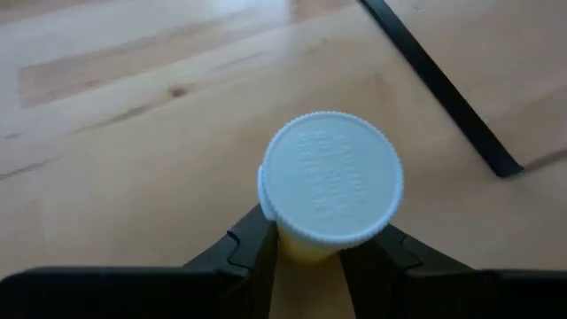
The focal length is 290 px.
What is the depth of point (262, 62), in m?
0.142
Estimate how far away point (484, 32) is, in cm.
15.2
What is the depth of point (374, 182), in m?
0.063
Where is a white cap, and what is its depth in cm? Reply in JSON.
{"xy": [331, 175], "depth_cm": 6.3}
